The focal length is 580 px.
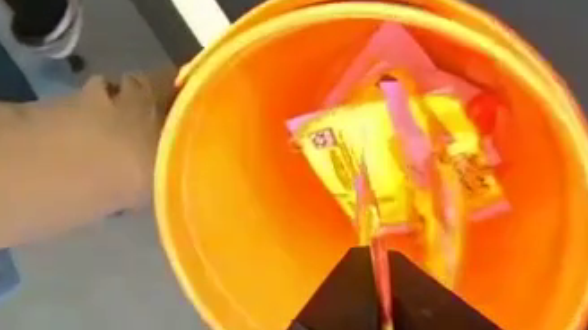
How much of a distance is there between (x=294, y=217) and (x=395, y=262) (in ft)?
0.492

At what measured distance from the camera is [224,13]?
0.969 ft

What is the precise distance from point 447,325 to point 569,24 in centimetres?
21.6

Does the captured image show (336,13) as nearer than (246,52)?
Yes

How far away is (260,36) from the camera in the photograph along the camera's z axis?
16.9 centimetres

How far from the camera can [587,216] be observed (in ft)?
0.539

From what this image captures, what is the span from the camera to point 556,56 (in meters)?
0.252

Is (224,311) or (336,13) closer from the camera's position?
(336,13)

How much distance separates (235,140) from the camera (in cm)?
22.3

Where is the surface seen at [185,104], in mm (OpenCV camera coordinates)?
(-34, -19, 187)

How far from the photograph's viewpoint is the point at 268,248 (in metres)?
0.237

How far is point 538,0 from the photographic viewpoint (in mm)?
246

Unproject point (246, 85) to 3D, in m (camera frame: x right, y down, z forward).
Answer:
(-0.016, -0.028, 0.206)

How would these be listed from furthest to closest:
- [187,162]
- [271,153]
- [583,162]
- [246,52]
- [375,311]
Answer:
1. [271,153]
2. [187,162]
3. [246,52]
4. [583,162]
5. [375,311]

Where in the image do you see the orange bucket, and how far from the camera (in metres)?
(233, 259), 0.227 metres

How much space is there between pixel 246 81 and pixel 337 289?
0.131 metres

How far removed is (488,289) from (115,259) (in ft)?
3.455

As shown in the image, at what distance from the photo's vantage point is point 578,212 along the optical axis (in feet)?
0.562
